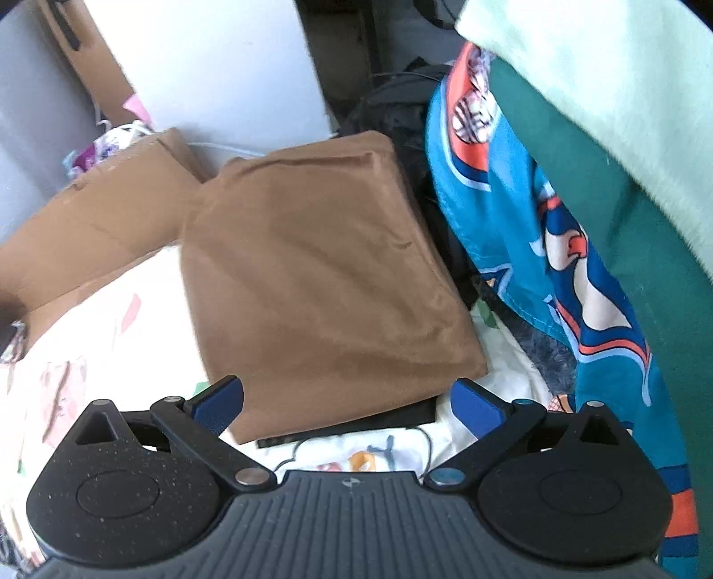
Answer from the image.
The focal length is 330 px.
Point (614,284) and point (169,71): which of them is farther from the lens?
point (169,71)
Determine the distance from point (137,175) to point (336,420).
0.430 metres
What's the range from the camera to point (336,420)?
0.284 metres
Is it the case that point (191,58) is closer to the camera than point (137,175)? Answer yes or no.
yes
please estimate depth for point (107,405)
0.074 metres
